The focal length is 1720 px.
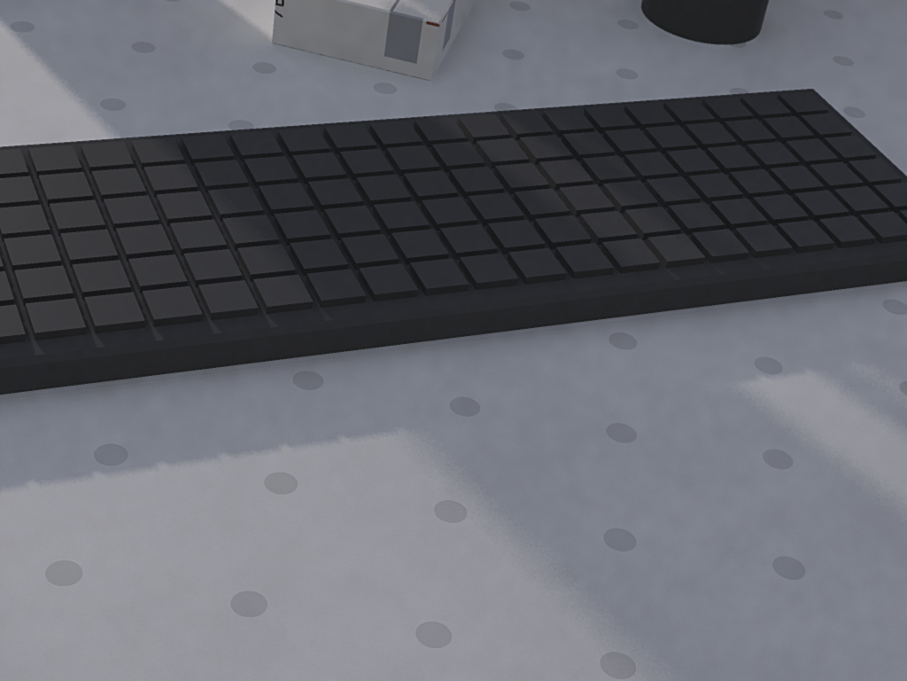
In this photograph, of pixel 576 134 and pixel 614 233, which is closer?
pixel 614 233

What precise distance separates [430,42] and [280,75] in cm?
6.6

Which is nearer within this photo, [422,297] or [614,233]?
[422,297]

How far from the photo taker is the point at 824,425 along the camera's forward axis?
0.587m

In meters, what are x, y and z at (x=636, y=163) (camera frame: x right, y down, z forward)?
(0.073, -0.070, 0.681)

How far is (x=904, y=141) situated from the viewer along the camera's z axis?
766 mm

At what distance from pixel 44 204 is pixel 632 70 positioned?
0.982 ft

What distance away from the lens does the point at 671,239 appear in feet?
2.094

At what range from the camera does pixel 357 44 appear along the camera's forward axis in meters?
0.746

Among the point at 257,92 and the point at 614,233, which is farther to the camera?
the point at 257,92

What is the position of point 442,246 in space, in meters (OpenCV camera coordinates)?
(-0.004, -0.033, 0.612)

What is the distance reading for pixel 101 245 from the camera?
1.913 feet

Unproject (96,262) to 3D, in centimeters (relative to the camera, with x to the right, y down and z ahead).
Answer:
(-12.0, -2.6, 57.8)

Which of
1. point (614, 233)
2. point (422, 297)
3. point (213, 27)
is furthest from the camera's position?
point (213, 27)

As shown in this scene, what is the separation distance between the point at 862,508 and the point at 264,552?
0.195 m

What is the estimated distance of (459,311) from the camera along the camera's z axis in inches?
23.20

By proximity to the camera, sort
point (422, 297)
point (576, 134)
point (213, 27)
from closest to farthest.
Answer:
1. point (422, 297)
2. point (576, 134)
3. point (213, 27)

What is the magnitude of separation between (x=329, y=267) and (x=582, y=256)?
9.4cm

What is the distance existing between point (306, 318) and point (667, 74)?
285 millimetres

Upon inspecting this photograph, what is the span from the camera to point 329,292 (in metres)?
0.580

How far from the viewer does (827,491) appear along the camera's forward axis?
55.9 cm

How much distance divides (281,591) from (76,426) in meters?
0.093

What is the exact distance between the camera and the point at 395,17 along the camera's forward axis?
735 millimetres
